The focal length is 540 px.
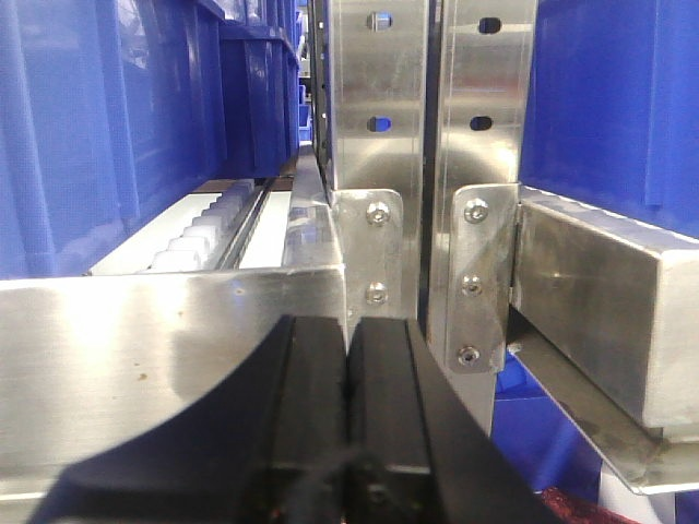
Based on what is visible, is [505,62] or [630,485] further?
[505,62]

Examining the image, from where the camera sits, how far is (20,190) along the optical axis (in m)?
0.199

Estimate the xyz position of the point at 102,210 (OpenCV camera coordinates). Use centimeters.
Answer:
(-11.5, -1.4, 26.5)

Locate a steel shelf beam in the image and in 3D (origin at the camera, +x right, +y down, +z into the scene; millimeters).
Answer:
(164, 348), at (-57, 36, 178)

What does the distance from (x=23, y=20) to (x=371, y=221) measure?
7.03 inches

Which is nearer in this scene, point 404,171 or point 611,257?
point 611,257

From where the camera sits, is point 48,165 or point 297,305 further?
point 48,165

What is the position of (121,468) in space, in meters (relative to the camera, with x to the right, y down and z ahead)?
(-0.024, 0.026, 0.060)

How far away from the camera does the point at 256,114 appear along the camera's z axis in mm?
628

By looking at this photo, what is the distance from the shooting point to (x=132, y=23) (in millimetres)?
311

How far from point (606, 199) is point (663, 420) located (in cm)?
17.1

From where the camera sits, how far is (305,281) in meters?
0.154

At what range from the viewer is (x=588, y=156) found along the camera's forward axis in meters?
0.364

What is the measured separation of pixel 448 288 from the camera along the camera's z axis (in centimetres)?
32.7

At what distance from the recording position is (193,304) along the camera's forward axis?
0.560 feet

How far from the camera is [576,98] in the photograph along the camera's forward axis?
36.9 centimetres

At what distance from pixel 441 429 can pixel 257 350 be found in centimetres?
3.7

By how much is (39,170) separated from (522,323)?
276 mm
